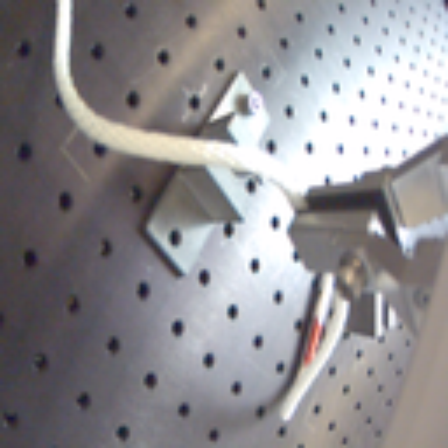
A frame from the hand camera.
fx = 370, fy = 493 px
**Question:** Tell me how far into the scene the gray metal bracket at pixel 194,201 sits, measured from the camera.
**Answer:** About 0.186 m from the camera.

